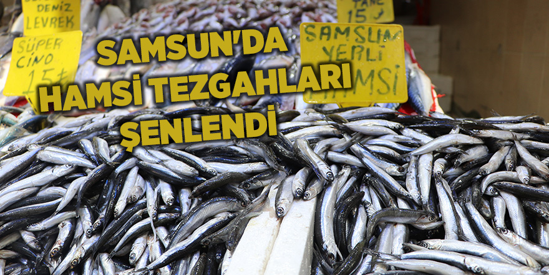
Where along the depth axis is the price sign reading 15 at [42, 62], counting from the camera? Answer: 81.6 cm
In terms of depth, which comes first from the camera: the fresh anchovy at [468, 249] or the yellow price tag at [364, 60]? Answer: The fresh anchovy
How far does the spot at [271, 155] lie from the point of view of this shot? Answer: 61.0 cm
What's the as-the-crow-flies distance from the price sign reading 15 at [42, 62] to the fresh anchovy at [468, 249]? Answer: 78.3 cm
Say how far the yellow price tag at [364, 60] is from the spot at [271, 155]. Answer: 25.3 cm
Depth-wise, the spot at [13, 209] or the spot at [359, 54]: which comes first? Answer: The spot at [13, 209]
